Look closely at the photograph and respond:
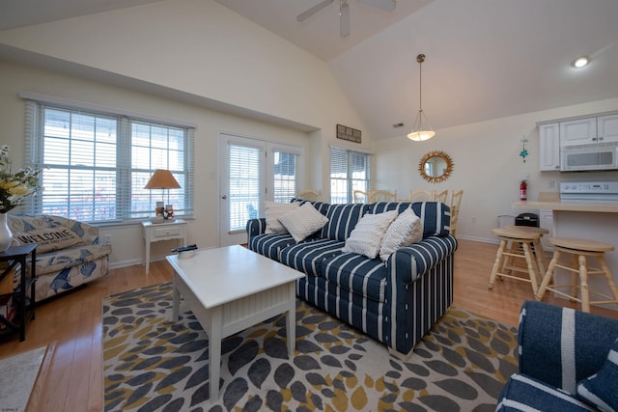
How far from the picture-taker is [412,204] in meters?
2.03

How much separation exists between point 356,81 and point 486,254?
403 cm

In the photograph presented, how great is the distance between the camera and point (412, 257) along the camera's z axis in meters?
1.29

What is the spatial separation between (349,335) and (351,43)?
456 centimetres

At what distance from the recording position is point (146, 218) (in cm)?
320

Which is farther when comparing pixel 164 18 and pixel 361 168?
pixel 361 168

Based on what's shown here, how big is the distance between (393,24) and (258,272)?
4.29m

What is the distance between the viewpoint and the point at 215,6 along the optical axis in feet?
10.3

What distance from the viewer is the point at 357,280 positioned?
1.50m

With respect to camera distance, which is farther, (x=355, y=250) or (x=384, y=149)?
(x=384, y=149)

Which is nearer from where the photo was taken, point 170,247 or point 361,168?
point 170,247

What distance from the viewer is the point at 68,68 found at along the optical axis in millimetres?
2490

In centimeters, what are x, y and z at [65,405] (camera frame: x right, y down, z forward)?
(-116, 95, 109)

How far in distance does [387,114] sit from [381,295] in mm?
4873

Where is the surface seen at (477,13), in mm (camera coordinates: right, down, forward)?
(2303, -2639, 3115)

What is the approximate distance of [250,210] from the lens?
4.29 metres

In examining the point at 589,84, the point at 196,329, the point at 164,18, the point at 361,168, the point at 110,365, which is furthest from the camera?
the point at 361,168

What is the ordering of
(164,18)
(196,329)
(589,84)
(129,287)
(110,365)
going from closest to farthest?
(110,365)
(196,329)
(129,287)
(164,18)
(589,84)

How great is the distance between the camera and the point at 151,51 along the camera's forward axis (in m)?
2.80

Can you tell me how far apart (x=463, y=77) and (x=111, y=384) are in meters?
5.61

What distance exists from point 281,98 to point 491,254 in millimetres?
4354

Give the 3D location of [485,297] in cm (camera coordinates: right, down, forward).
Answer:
(167, 87, 216)

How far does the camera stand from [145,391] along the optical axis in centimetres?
117
